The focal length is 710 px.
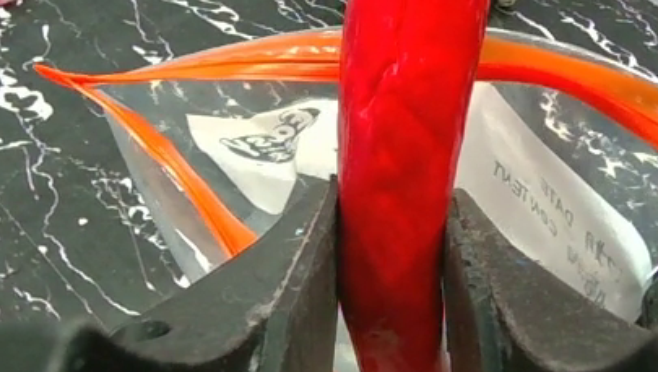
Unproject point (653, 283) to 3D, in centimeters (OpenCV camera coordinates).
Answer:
(5.8, 1.7, 12.1)

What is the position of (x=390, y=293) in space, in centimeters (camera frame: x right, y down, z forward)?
(1.1, 1.9, 12.8)

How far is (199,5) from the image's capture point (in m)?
0.574

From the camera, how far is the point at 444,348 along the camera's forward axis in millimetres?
136

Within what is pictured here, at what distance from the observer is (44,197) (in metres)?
0.440

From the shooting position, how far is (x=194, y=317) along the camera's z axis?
85 mm

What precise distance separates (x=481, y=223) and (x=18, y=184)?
0.386 meters

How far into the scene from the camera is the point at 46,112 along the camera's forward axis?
483 mm

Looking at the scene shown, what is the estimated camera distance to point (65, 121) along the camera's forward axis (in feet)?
1.572

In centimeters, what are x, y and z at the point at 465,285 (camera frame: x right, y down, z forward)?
(1.9, 1.4, 9.8)

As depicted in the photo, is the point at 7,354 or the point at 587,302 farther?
the point at 587,302

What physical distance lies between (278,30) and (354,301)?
461mm

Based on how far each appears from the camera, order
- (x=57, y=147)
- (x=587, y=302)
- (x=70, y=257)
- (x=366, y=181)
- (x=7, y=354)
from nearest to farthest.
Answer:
(x=7, y=354) < (x=587, y=302) < (x=366, y=181) < (x=70, y=257) < (x=57, y=147)

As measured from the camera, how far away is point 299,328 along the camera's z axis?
0.095 meters

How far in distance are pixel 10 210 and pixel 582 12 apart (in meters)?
0.510

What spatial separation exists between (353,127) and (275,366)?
0.173ft

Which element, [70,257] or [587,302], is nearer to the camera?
[587,302]

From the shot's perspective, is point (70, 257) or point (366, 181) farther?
point (70, 257)

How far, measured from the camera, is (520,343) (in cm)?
7.0

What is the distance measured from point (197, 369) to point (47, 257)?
1.284ft

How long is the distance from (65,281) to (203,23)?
24.2 cm

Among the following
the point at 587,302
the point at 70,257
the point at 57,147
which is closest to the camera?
the point at 587,302

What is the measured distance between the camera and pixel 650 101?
13.1 centimetres
